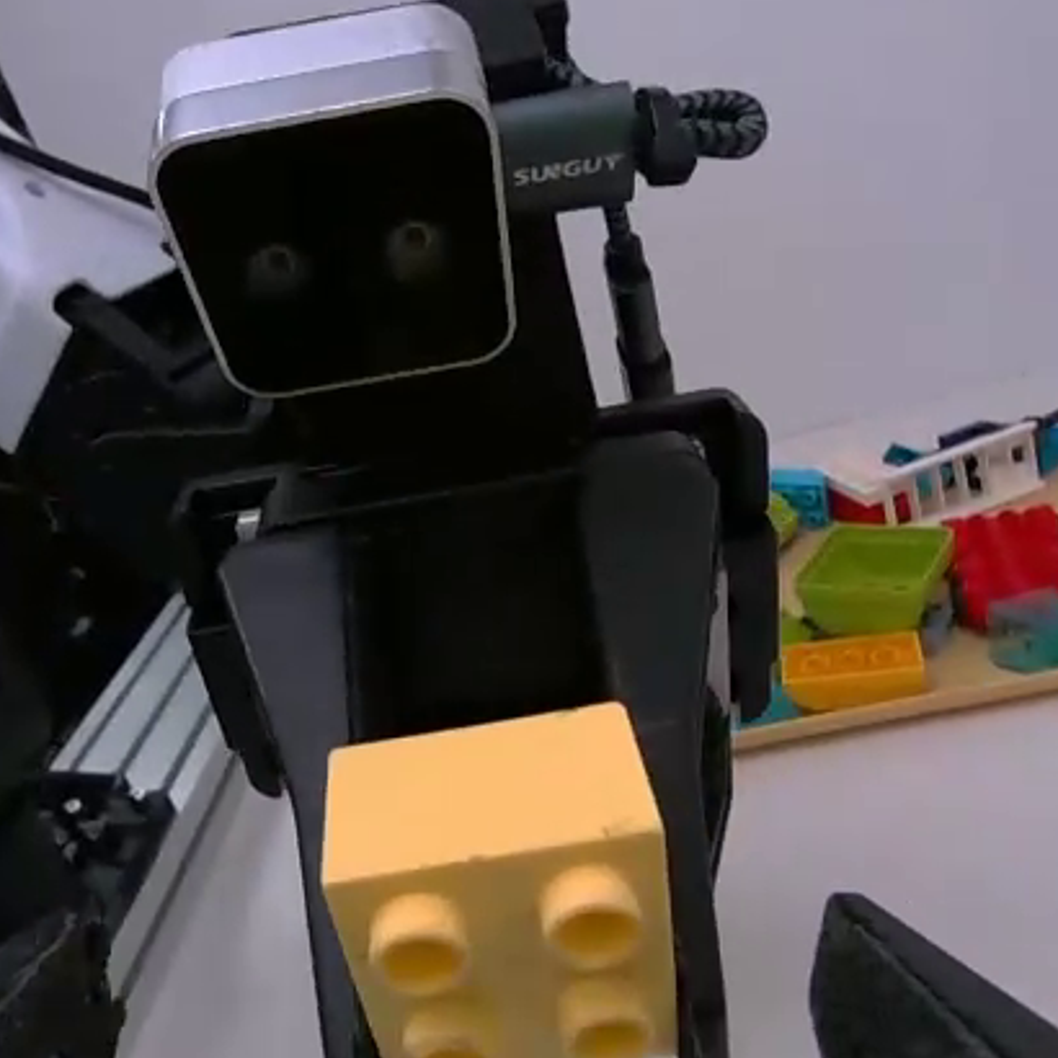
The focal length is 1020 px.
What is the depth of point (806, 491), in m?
0.640
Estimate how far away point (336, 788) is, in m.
0.102
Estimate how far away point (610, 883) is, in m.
0.089
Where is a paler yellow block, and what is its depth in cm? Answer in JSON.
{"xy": [494, 881], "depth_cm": 9.1}
